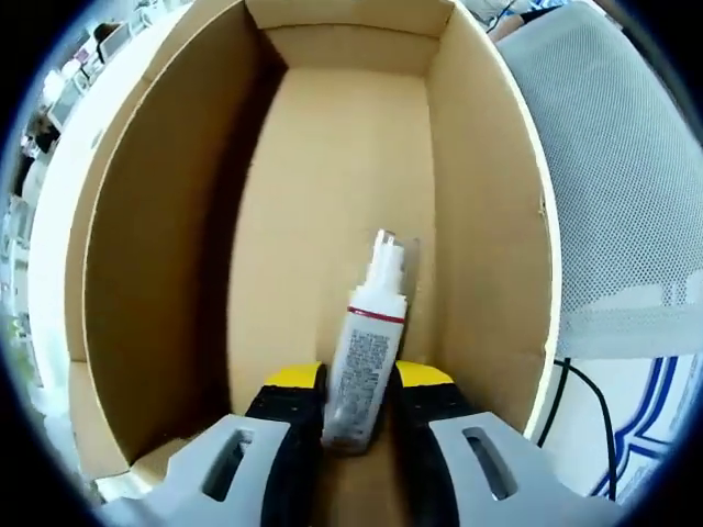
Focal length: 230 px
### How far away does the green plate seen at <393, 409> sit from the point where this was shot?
not in the image

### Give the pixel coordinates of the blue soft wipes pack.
not in this picture

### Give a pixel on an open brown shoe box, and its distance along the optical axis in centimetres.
<328, 165>, 14.0 centimetres

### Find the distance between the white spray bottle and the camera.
9.8 centimetres

